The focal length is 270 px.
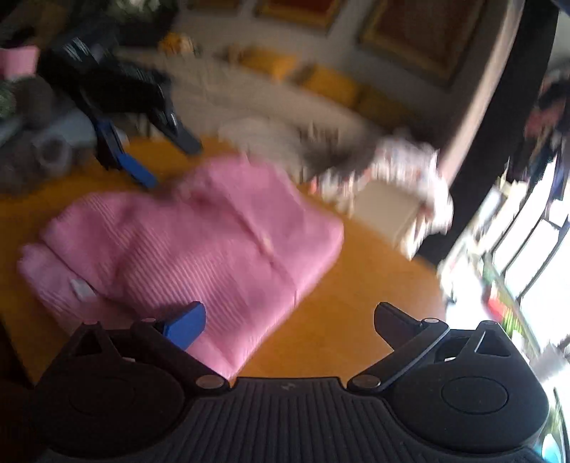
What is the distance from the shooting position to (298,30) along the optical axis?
1515 millimetres

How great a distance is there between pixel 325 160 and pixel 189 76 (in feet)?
4.663

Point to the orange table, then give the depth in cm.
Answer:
(342,313), 28.5 cm

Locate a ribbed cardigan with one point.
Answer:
(200,246)

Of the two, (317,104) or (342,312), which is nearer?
(342,312)

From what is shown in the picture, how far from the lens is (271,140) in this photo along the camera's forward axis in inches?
46.25

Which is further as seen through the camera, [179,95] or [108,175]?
[179,95]

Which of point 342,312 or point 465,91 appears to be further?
point 465,91

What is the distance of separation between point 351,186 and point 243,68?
1486 mm

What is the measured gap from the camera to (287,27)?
153.4 cm

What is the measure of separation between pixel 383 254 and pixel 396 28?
1.745 m

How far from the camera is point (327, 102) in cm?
153.2

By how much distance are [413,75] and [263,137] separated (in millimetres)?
1117

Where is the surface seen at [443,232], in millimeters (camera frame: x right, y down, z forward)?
(839, -54, 1271)

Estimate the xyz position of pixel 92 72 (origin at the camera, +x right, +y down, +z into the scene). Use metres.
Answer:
(-0.174, -0.151, 0.150)

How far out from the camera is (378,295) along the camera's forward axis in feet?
1.140

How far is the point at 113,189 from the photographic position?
282 mm

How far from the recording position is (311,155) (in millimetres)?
1256

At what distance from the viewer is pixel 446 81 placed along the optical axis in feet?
4.087
